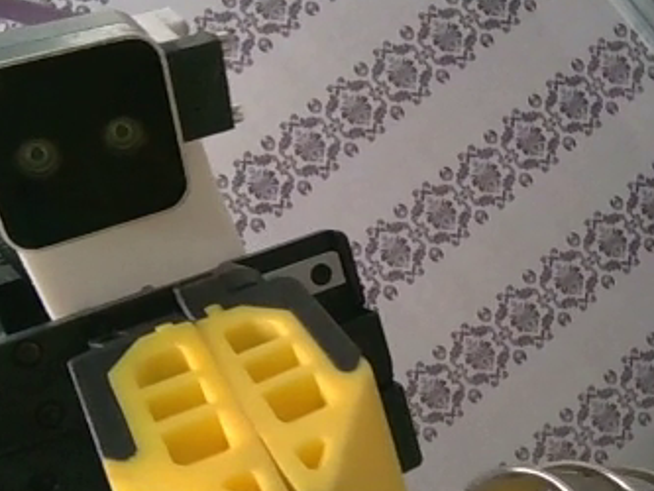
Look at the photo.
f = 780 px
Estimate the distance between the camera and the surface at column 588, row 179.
Maybe 79.2 cm.

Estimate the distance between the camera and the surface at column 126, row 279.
Maybe 19.1 cm.

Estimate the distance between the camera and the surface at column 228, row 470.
Maybe 12.6 cm.

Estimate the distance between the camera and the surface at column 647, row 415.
Maybe 78.6 cm.

